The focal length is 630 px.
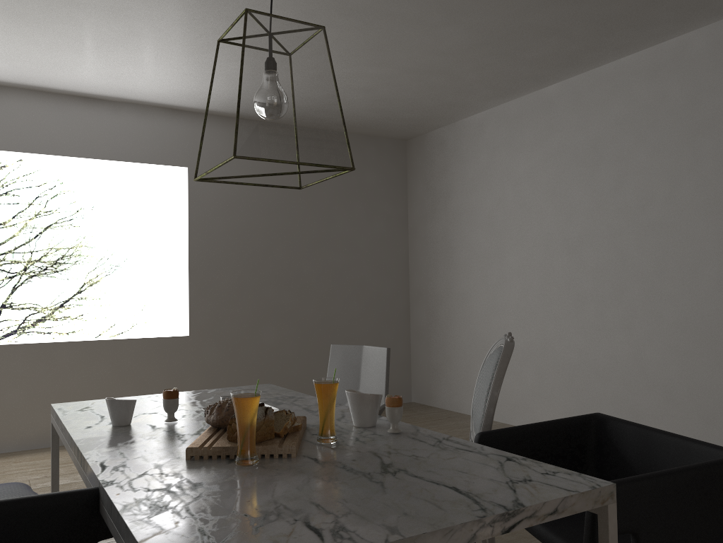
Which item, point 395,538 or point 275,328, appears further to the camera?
point 275,328

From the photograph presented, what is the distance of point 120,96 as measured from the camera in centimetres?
435

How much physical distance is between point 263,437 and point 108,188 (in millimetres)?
3822

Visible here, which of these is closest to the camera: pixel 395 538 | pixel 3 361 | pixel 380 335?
pixel 395 538

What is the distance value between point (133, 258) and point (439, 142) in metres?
2.67

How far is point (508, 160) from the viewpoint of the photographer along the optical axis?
463 centimetres

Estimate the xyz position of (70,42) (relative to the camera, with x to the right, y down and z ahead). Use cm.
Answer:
(-159, -125, 342)

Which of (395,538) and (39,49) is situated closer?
(395,538)

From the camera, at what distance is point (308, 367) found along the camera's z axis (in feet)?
16.9

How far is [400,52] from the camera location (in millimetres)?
3652

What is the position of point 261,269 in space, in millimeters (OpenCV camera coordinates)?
(-793, -14, 4968)

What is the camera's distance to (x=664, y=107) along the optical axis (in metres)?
3.56

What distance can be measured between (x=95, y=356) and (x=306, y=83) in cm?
346

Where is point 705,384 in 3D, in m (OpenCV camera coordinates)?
(1.84, 0.61, 3.35)

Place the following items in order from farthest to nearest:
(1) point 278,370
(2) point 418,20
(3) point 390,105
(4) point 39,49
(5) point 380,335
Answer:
(5) point 380,335
(1) point 278,370
(3) point 390,105
(4) point 39,49
(2) point 418,20

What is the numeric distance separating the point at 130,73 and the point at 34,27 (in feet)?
2.37

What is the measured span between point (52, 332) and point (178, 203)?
4.44 ft

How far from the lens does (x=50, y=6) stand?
3000 millimetres

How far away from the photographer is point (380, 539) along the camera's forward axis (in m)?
0.98

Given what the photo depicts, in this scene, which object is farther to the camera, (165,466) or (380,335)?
(380,335)

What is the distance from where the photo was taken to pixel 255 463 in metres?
1.42

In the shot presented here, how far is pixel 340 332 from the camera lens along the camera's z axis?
531cm

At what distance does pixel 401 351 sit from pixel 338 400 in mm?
2826
